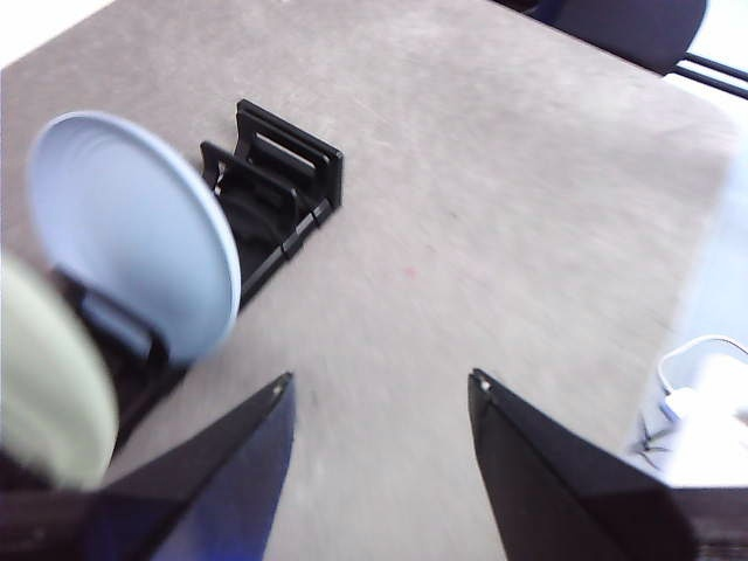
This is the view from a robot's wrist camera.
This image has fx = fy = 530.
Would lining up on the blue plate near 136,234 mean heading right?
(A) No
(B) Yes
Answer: A
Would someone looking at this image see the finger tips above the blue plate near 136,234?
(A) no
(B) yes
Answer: A
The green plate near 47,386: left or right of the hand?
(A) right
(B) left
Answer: B
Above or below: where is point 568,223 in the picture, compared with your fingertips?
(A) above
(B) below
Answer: A
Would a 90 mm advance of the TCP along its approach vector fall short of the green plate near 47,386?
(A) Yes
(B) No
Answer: A
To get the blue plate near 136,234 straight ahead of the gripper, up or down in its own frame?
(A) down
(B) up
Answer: A
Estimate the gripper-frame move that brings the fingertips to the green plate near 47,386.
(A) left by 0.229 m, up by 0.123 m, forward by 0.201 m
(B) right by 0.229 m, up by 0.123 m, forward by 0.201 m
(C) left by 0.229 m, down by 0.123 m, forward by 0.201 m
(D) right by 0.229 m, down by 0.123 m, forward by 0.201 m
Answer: C
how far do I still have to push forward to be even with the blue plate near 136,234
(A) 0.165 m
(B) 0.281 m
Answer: B
